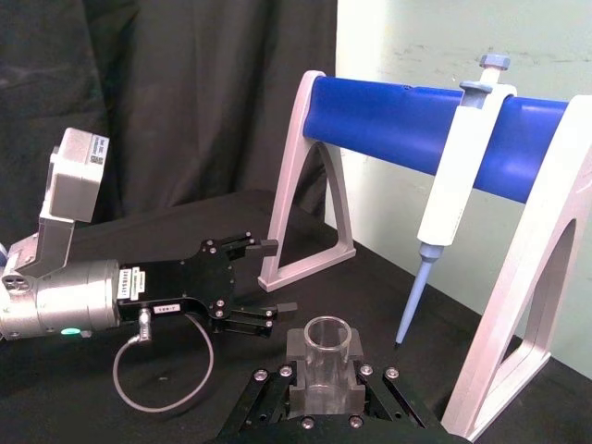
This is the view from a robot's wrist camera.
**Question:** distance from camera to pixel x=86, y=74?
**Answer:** 618mm or so.

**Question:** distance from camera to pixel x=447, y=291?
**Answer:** 868mm or so.

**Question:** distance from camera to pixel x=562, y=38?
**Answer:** 548mm or so.

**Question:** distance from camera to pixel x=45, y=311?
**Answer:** 272mm or so.

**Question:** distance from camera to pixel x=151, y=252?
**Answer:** 604mm or so.

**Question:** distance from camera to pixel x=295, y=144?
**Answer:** 438mm or so.

